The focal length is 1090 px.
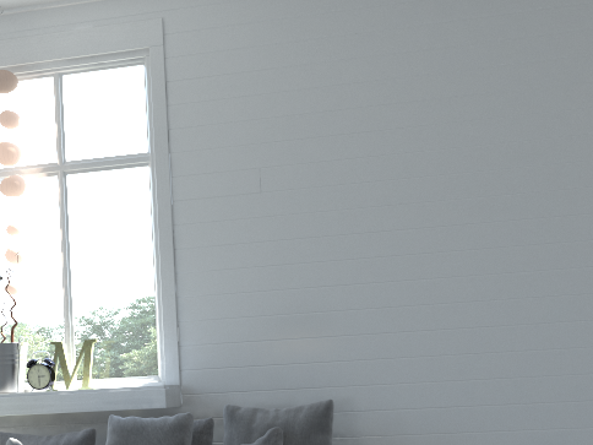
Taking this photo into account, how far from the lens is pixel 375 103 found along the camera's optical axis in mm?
6499

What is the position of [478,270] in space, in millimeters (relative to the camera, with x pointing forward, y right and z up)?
(6245, 1035, -276)

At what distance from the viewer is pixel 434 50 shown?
6468 millimetres

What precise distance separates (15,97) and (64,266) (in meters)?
1.16

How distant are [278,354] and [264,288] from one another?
1.33 feet

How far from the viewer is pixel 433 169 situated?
637 centimetres

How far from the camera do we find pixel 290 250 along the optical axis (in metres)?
6.48

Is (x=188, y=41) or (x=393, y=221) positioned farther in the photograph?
(x=188, y=41)

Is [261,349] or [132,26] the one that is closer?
[261,349]

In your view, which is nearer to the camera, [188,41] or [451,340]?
[451,340]

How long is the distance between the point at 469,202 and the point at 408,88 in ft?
2.50

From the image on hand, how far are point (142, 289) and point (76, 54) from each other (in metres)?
1.54

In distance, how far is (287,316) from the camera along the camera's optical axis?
6.43m

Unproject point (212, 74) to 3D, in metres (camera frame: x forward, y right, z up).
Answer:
(6.73, -0.51, 0.90)

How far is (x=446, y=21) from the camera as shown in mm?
6480

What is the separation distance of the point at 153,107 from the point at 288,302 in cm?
148

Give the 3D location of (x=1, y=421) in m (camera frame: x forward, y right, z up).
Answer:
(6.72, -1.87, -1.25)

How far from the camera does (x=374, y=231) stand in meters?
6.40

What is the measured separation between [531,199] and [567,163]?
278 mm

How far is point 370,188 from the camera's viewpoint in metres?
6.44

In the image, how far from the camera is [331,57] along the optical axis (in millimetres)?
6594
